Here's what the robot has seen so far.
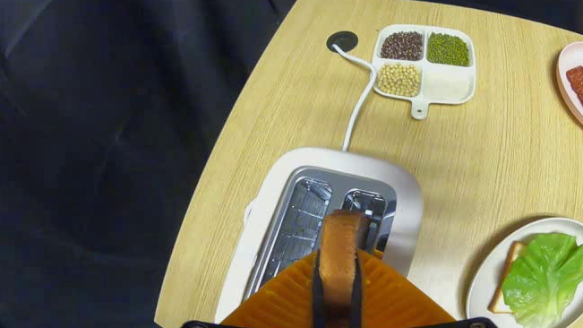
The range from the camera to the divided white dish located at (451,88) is 36.2 cm.
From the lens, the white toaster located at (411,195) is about 19.1 cm away.
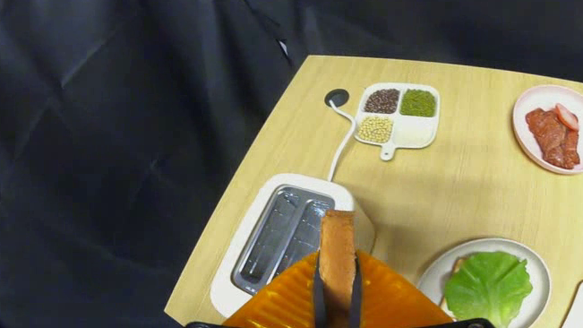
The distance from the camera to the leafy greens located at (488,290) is 29.3 cm.
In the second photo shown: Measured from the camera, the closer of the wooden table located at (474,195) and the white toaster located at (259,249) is the white toaster.
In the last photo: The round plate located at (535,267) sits 28.1 cm from the camera.
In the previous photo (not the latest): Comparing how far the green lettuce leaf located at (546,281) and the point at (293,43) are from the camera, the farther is the point at (293,43).
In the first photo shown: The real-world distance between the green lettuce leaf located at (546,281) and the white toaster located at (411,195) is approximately 24.9 cm.
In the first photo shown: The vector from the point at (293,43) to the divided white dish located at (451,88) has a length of 32.6 cm.
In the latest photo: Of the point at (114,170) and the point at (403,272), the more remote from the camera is the point at (114,170).
